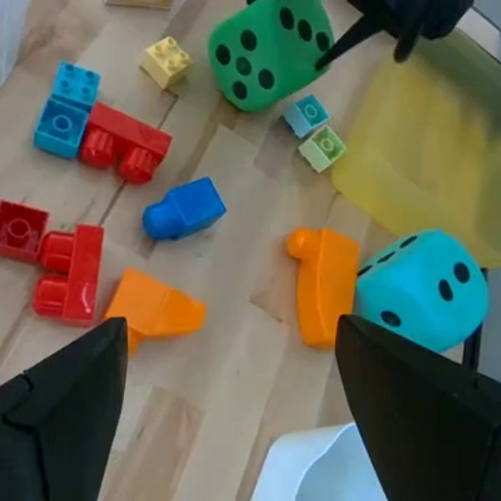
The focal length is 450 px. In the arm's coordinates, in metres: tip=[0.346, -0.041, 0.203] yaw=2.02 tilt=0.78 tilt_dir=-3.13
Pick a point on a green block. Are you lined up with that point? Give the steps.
Green block: at (322, 150)
Where the gripper would land, going straight down: (85, 386)
Error right in the image ≈ 0.202 m
Error up in the image ≈ 0.219 m
Image right, in the arm's axes = (cos(yaw), sin(yaw)) = (cos(2.02), sin(2.02)) = (-0.434, 0.901)
Image up, in the arm's axes = (-sin(yaw), cos(yaw)) = (-0.901, -0.434)
Move = error right × image right + error up × image up = 0.202 × (-0.434, 0.901) + 0.219 × (-0.901, -0.434) = (-0.285, 0.087) m
New position = tip + move = (0.346, -0.041) + (-0.285, 0.087) = (0.061, 0.046) m
Length of the move = √((-0.285)² + 0.087²) = 0.298 m
Lined up (within 0.02 m)? 0.298 ≥ 0.02, so no
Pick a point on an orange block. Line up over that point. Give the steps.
Orange block: at (324, 251)
Where the gripper would land, going straight down: (85, 386)
Error right in the image ≈ 0.182 m
Error up in the image ≈ 0.110 m
Image right, in the arm's axes = (cos(yaw), sin(yaw)) = (cos(2.02), sin(2.02)) = (-0.434, 0.901)
Image up, in the arm's axes = (-sin(yaw), cos(yaw)) = (-0.901, -0.434)
Move = error right × image right + error up × image up = 0.182 × (-0.434, 0.901) + 0.110 × (-0.901, -0.434) = (-0.178, 0.116) m
New position = tip + move = (0.346, -0.041) + (-0.178, 0.116) = (0.168, 0.075) m
Length of the move = √((-0.178)² + 0.116²) = 0.212 m
Lined up before the move (within 0.02 m)? 0.212 ≥ 0.02, so no
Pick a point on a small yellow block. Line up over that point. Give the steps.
Small yellow block: at (164, 57)
Where the gripper would land, going straight down: (85, 386)
Error right in the image ≈ 0.043 m
Error up in the image ≈ 0.273 m
Image right, in the arm's axes = (cos(yaw), sin(yaw)) = (cos(2.02), sin(2.02)) = (-0.434, 0.901)
Image up, in the arm's axes = (-sin(yaw), cos(yaw)) = (-0.901, -0.434)
Move = error right × image right + error up × image up = 0.043 × (-0.434, 0.901) + 0.273 × (-0.901, -0.434) = (-0.265, -0.080) m
New position = tip + move = (0.346, -0.041) + (-0.265, -0.080) = (0.081, -0.121) m
Length of the move = √((-0.265)² + (-0.080)²) = 0.277 m
Lined up before the move (within 0.02 m)? 0.277 ≥ 0.02, so no
